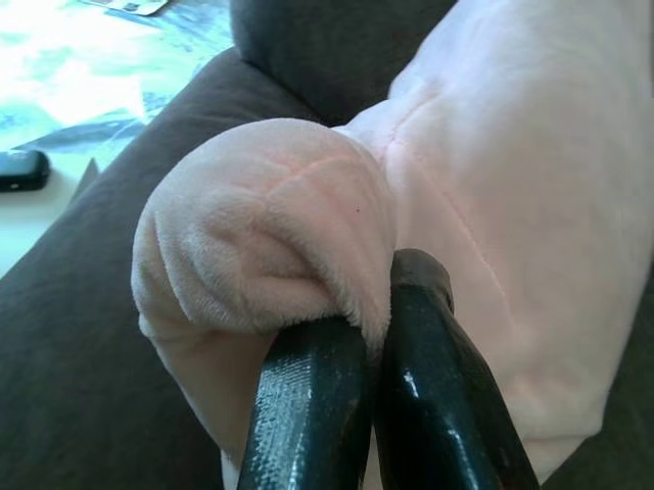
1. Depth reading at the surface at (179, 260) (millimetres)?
around 66 mm
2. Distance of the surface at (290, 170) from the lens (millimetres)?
around 67 mm
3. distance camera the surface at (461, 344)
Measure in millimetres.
around 61 mm
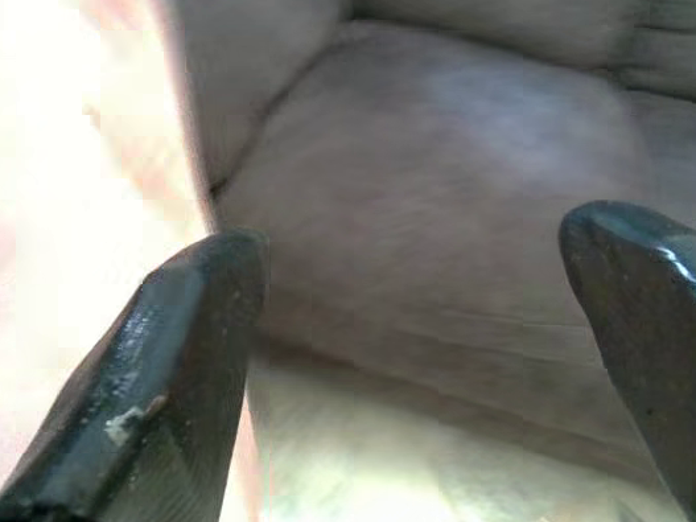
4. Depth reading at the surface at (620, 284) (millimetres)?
around 81 mm
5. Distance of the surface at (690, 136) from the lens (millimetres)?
around 807 mm
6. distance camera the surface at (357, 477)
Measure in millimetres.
around 808 mm
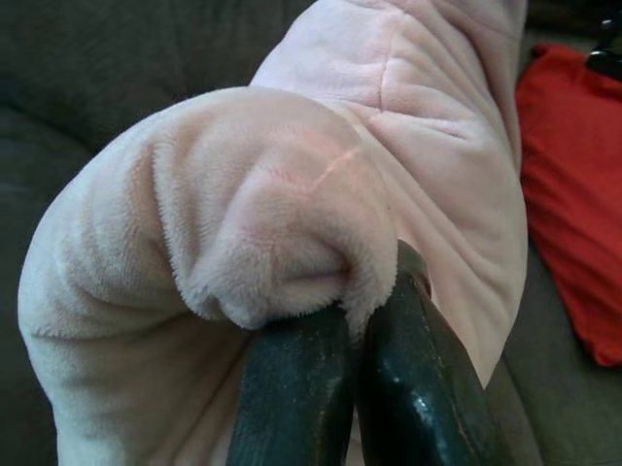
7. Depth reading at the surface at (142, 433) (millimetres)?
around 94 mm
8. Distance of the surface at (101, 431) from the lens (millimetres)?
around 92 mm
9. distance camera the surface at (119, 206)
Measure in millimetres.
around 65 mm
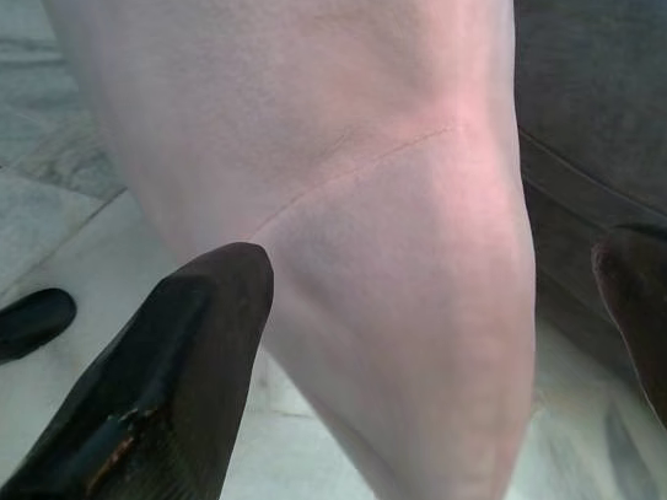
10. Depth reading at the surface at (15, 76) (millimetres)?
around 826 mm
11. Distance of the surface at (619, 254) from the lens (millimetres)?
around 91 mm
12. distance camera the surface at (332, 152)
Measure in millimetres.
around 114 mm
